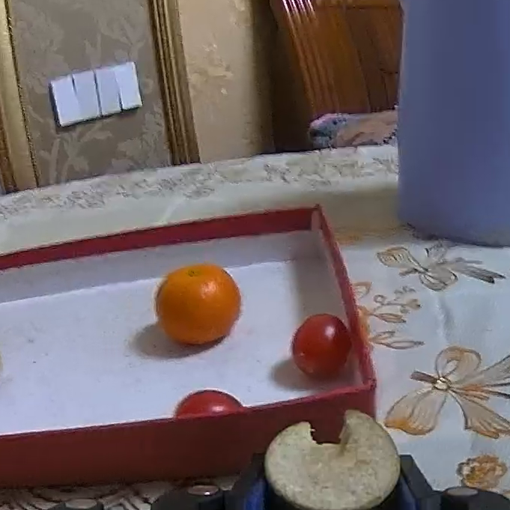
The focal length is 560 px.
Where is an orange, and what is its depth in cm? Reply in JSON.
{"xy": [195, 296], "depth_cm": 26.0}
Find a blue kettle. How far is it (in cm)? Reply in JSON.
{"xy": [503, 134], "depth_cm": 33.5}
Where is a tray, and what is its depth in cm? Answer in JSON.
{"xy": [91, 384], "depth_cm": 25.4}
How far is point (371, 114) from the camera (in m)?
1.22
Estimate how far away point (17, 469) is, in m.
0.18
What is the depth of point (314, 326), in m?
0.24
